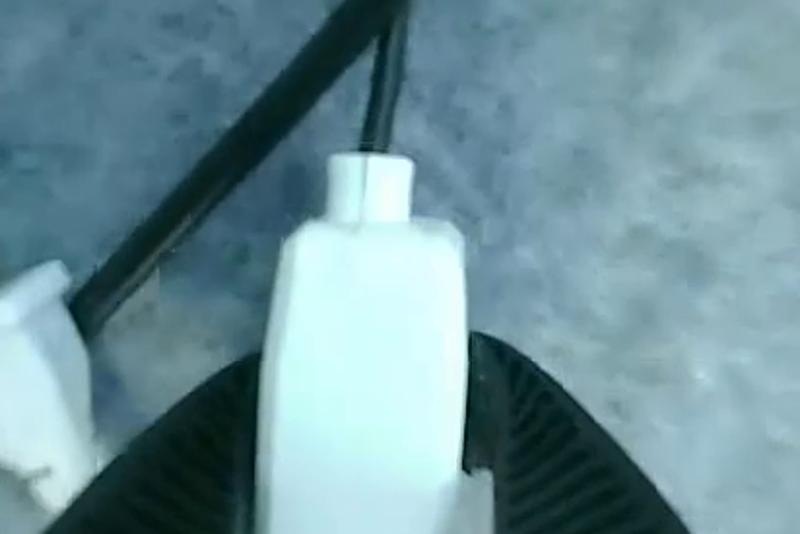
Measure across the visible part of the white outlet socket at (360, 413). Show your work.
Actual size ≈ 2.5 cm
Edge pixels: (257, 409), (464, 419)
Size in the image = √((464 − 257)² + (419 − 409)²) = 207 px
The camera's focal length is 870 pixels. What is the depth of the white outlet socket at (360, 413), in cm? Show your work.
Depth = focal length × actual size / size in the image = 870 × 2.5 / 207 = 10.5 cm
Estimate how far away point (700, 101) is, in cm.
12.7
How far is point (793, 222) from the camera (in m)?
0.13
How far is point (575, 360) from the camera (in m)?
0.14
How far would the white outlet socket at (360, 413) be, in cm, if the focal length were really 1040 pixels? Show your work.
Depth = focal length × actual size / size in the image = 1040 × 2.5 / 207 = 12.6 cm
